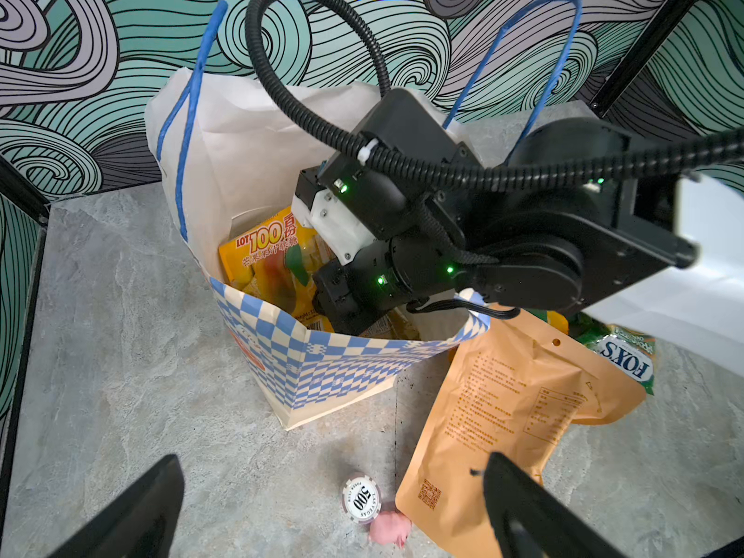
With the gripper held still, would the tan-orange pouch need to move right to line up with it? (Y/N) N
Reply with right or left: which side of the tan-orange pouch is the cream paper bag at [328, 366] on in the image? left
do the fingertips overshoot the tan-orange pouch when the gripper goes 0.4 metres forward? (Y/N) Y
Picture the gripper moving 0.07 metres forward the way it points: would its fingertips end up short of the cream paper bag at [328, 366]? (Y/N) Y
